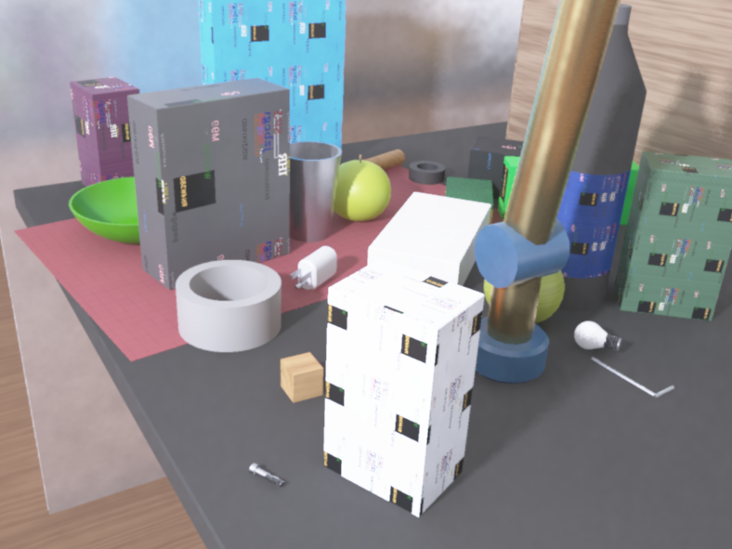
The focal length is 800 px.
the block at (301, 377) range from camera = 68.2cm.
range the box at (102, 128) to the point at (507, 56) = 91.9cm.
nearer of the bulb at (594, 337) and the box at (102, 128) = The bulb.
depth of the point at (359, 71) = 147.8cm.
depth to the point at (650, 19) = 106.9cm.
